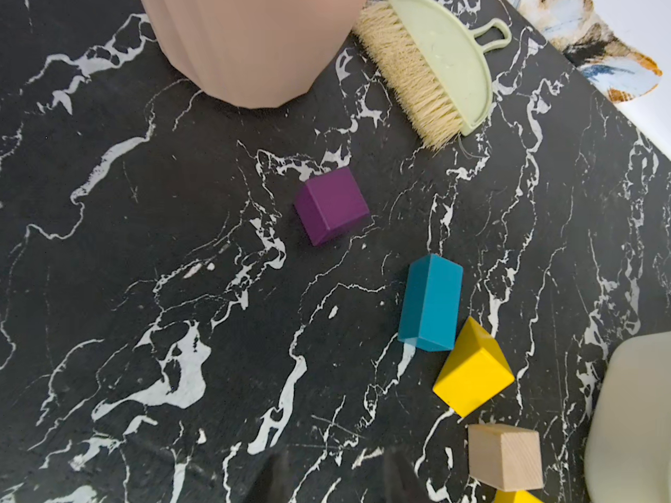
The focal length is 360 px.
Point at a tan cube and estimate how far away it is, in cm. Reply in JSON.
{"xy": [503, 450], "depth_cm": 20.0}
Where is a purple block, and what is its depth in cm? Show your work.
Position in the image: (330, 203)
Endpoints: (300, 218), (359, 190)
Span in pixels = sqrt((359 - 300)**2 + (218 - 190)**2) = 65 px
True span ~ 3.7 cm
Depth = focal length * true span / span in pixels = 360 * 3.7 / 65 = 20.5 cm
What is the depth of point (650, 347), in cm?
25.2
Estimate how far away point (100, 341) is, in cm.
17.1
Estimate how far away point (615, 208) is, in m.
0.332
